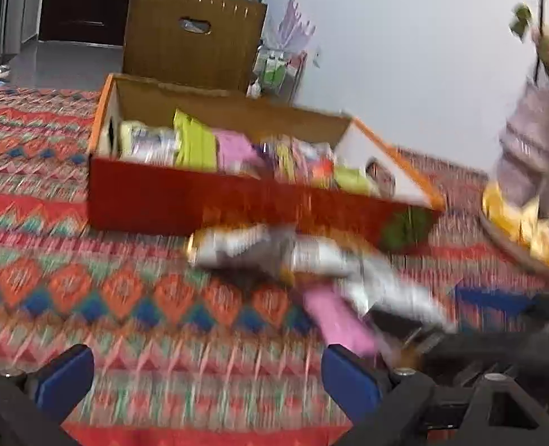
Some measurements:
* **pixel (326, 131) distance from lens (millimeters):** 558
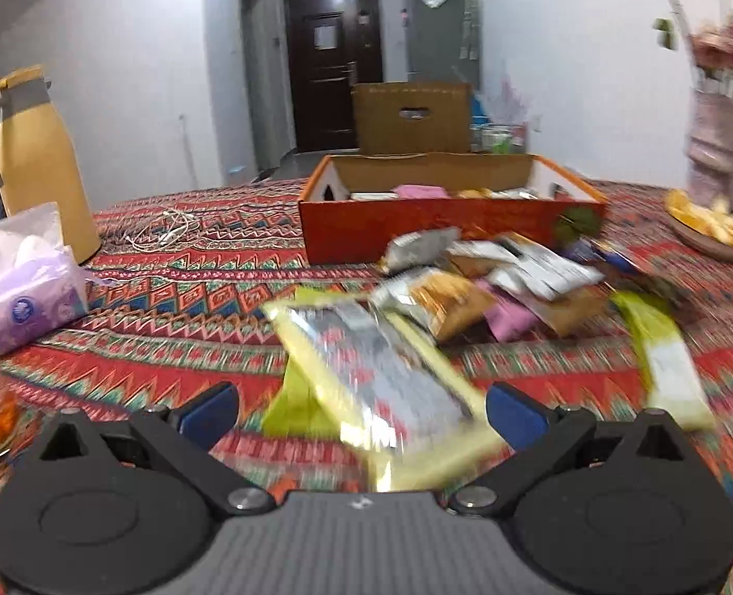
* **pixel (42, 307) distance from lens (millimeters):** 294
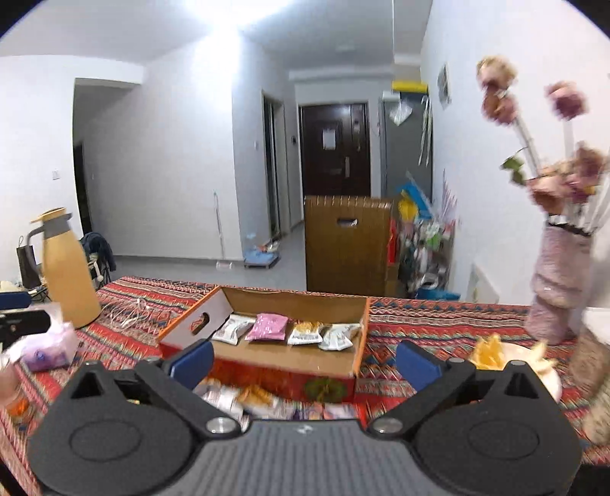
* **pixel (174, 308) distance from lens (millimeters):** 659
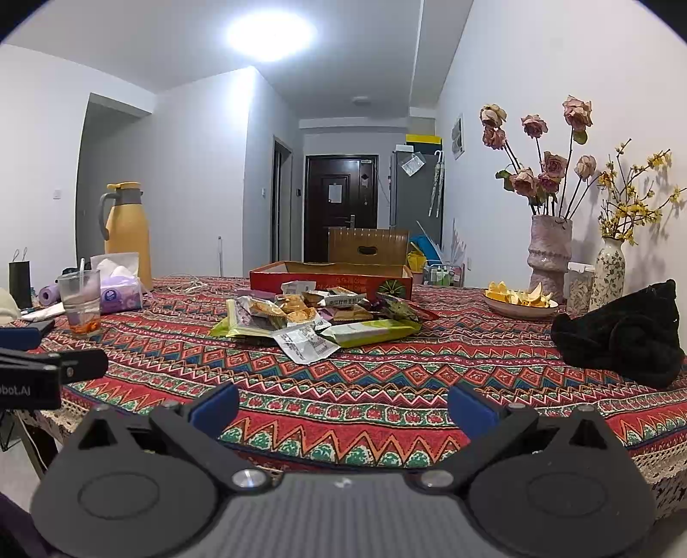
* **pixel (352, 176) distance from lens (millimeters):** 4759
